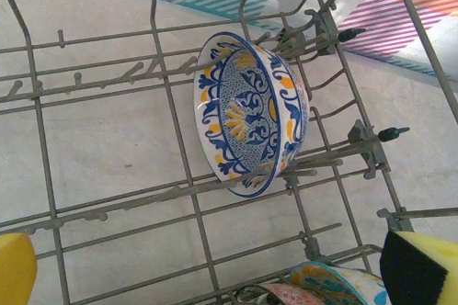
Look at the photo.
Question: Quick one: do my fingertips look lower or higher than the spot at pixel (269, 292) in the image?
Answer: The fingertips are higher in the image.

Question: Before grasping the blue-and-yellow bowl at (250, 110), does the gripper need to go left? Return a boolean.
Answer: false

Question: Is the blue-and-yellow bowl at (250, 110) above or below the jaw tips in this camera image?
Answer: In the camera image, the blue-and-yellow bowl at (250, 110) is above the jaw tips.

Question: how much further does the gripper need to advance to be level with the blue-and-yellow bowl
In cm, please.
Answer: Looking down the gripper's axis, the fingertips are behind the blue-and-yellow bowl by 21.6 cm.

